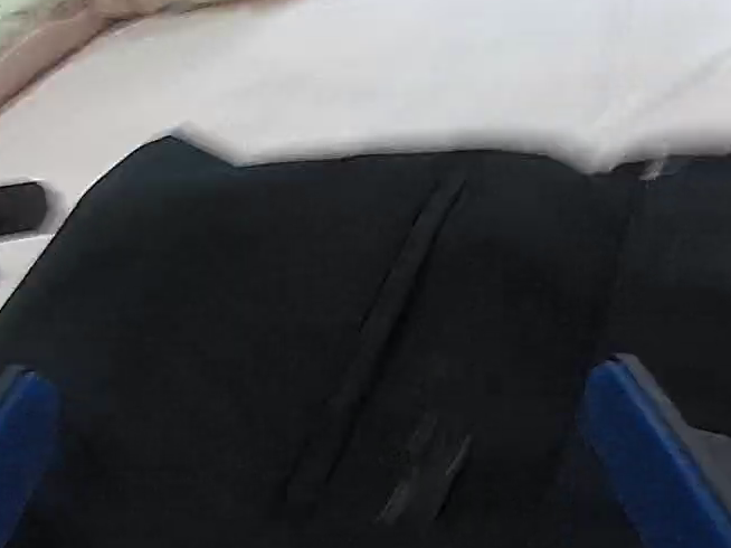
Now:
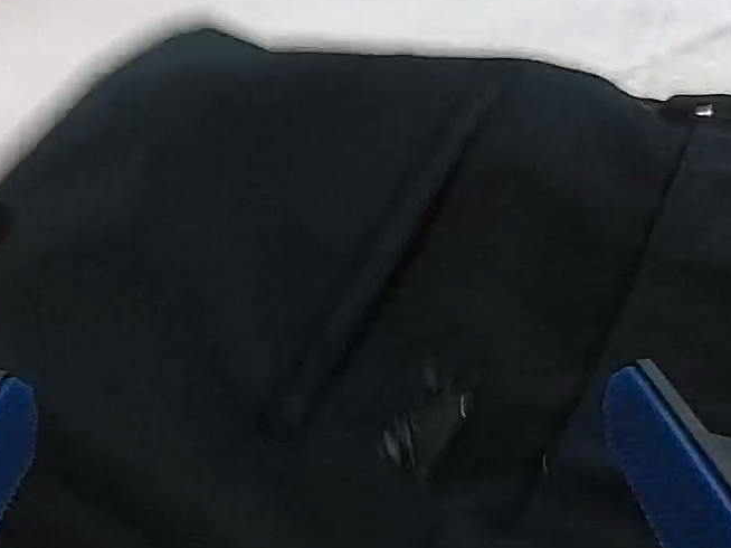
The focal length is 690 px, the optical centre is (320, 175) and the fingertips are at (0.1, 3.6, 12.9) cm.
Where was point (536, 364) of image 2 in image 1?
[526, 413]
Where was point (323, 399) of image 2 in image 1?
[329, 473]
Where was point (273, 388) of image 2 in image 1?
[281, 468]
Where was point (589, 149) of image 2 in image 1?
[557, 212]
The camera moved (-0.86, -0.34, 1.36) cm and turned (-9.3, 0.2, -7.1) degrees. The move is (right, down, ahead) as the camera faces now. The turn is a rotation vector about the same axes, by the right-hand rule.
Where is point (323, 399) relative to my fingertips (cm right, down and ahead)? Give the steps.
Same point in image 1: (329, 473)
Lens distortion: too large to triangulate
Depth by eye ≈ 17.2 cm
Right of the camera ≈ 0.1 cm
Down from the camera ≈ 5.8 cm
Offset = (right, down, depth) − fingertips = (0.1, 5.8, 17.2) − (0.1, 3.6, 12.9) = (0.0, 2.2, 4.3) cm
If I closed now, would that point be between the fingertips? no
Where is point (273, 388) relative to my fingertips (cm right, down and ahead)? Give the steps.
Same point in image 1: (281, 468)
Lens distortion: too large to triangulate
Depth by eye ≈ 17.7 cm
Right of the camera ≈ -1.3 cm
Down from the camera ≈ 5.7 cm
Offset = (right, down, depth) − fingertips = (-1.3, 5.7, 17.7) − (0.1, 3.6, 12.9) = (-1.4, 2.1, 4.8) cm
If I closed now, would that point be between the fingertips? no
